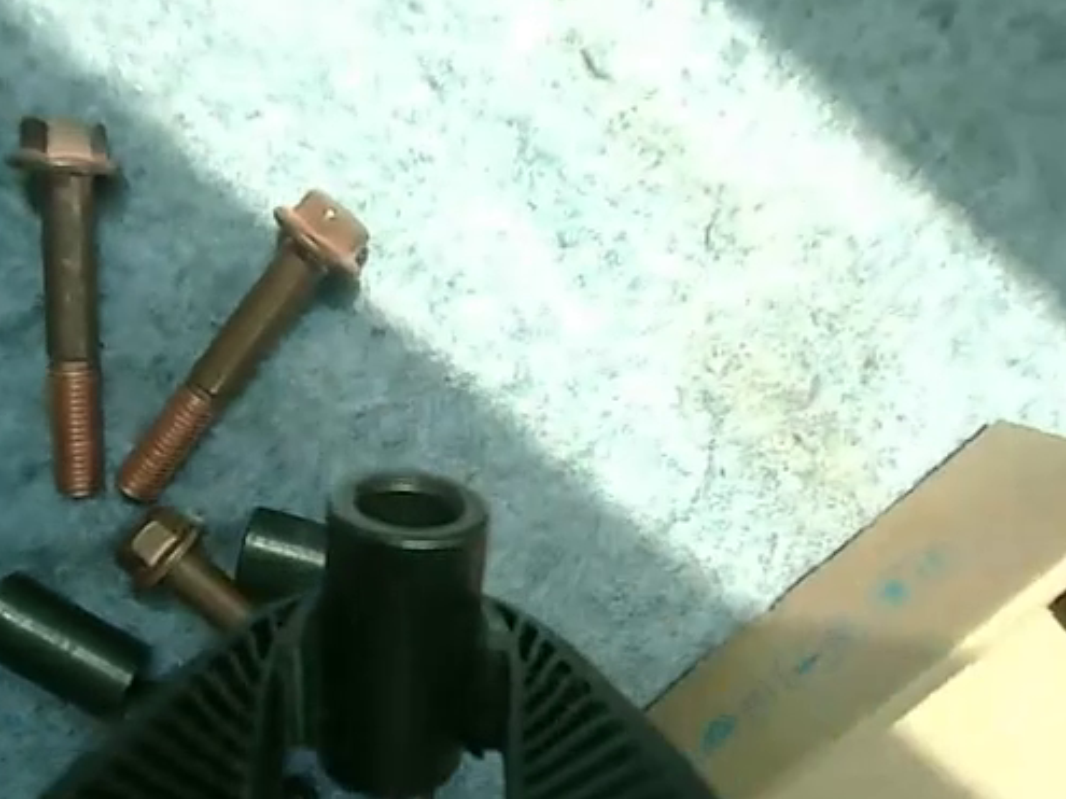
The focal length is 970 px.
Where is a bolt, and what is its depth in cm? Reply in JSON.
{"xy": [321, 242], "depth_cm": 18.7}
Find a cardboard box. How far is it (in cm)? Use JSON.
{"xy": [944, 774], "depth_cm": 23.5}
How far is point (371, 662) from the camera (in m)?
0.114
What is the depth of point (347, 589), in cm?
11.3
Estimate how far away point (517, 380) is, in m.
0.211
